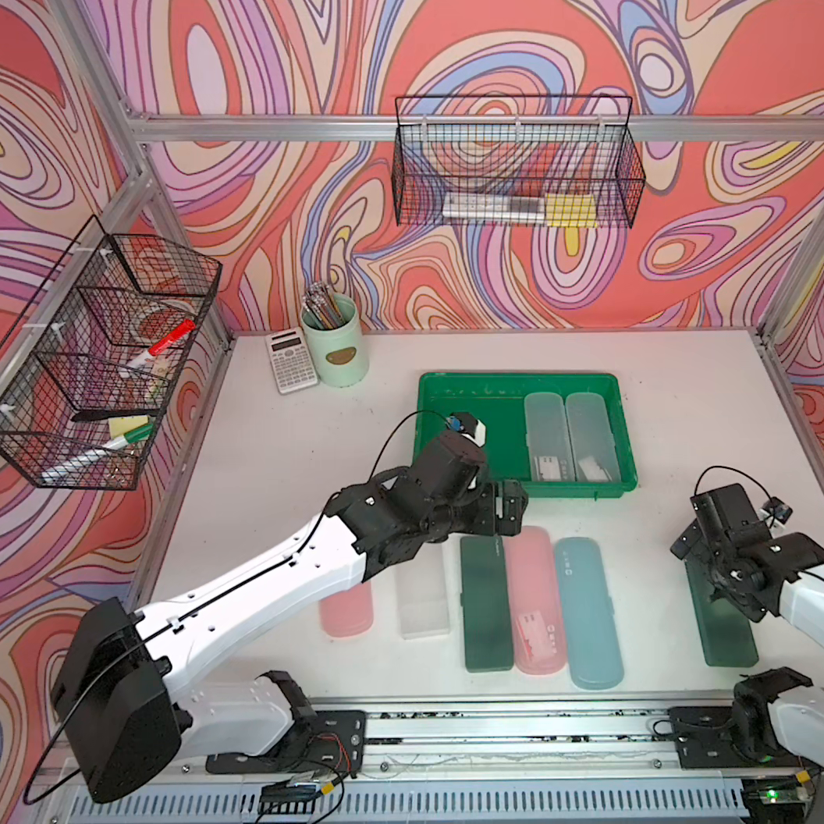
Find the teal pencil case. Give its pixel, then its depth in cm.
(594, 647), 82.2 cm
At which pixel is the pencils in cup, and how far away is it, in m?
(319, 302), 1.039 m
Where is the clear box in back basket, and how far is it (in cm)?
(485, 208), 83.5 cm
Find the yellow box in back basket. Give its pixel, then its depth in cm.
(581, 211), 93.8 cm
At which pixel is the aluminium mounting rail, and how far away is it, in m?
(598, 739), 0.763 m
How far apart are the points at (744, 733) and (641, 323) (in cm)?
81.2
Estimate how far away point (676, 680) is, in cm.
81.0
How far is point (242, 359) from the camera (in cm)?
119.2
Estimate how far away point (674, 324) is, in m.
1.269
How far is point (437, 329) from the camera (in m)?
1.270
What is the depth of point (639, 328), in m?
1.269
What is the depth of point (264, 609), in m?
0.455
